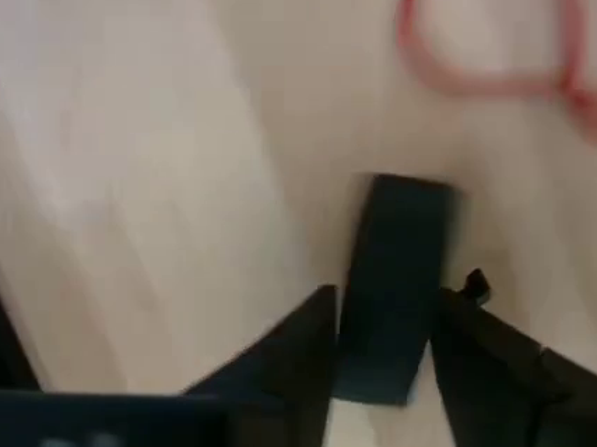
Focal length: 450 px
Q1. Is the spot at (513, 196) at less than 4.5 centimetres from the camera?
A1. Nope.

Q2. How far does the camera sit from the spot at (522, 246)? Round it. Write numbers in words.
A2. Ten centimetres.

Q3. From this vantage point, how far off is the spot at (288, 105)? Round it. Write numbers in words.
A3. Eleven centimetres.

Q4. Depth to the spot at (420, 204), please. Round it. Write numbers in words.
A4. Ten centimetres.

